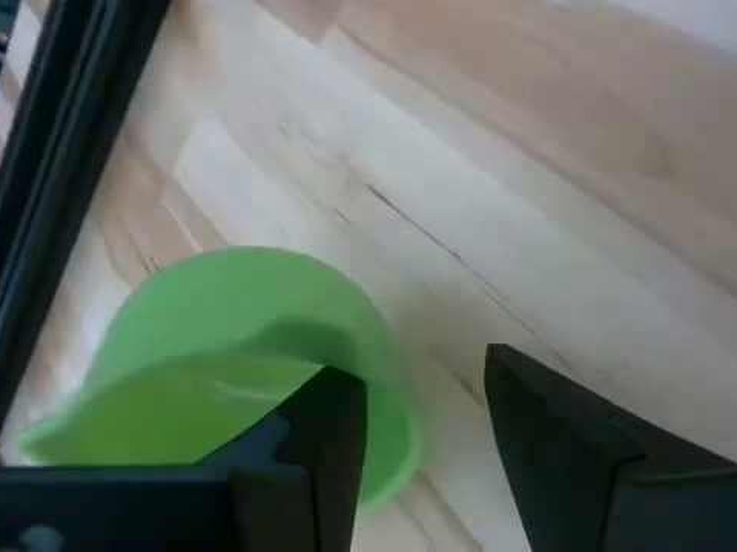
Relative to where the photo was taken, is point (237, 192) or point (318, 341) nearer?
point (318, 341)

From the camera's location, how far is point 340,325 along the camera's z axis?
102mm

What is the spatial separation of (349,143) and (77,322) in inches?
7.72

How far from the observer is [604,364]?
10.1 centimetres

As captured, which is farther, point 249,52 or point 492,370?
point 249,52

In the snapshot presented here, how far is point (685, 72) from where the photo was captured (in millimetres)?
95

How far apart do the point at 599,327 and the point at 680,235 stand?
0.024m

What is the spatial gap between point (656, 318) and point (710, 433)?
23 millimetres

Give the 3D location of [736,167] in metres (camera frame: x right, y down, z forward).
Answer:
(0.067, -0.020, 0.089)

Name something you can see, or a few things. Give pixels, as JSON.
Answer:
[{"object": "cup", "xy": [229, 361]}]

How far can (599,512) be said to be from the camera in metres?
0.060

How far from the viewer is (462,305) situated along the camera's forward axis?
0.122 m

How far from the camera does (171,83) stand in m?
0.219

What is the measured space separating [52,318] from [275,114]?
20.1 centimetres

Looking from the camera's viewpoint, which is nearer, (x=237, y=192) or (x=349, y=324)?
(x=349, y=324)

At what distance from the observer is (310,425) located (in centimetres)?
6.9

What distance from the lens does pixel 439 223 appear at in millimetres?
128

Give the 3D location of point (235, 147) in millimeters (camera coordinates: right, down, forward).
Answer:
(-49, -47, 185)
